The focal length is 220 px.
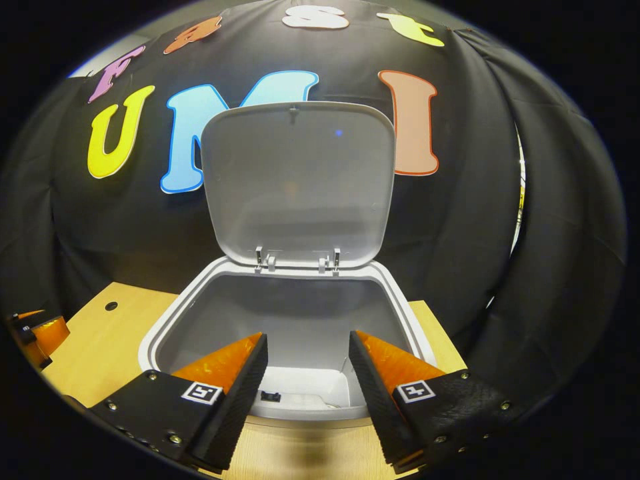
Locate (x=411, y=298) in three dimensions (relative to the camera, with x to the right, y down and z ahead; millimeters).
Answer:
(289, 196, 617)

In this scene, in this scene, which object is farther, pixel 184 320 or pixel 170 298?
pixel 170 298

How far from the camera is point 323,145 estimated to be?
0.172 metres

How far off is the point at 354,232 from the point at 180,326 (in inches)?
7.64

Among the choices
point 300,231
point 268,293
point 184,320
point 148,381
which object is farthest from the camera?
point 268,293

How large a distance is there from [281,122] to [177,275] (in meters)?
0.548

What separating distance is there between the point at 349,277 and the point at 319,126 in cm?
17.3

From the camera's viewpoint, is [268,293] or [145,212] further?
[145,212]

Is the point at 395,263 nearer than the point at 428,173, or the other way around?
the point at 428,173

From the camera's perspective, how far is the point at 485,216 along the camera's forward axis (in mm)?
478

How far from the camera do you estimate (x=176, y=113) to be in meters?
0.320

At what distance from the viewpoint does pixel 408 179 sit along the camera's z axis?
439 mm

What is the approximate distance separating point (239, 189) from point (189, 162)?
291 millimetres

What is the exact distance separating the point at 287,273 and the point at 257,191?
104 millimetres

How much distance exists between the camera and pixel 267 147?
0.172 metres

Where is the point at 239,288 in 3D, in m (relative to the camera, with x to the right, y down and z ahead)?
(-0.096, 0.065, 0.246)

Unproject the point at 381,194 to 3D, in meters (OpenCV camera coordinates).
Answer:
(0.057, -0.049, 0.196)

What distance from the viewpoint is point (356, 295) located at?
0.812 ft

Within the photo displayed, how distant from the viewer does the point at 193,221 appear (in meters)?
0.432

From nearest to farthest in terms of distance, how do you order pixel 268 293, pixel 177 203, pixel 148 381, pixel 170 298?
1. pixel 148 381
2. pixel 268 293
3. pixel 177 203
4. pixel 170 298

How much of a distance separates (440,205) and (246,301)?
1.602ft

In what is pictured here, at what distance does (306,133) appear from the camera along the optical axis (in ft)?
0.544

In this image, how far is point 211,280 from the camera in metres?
0.215
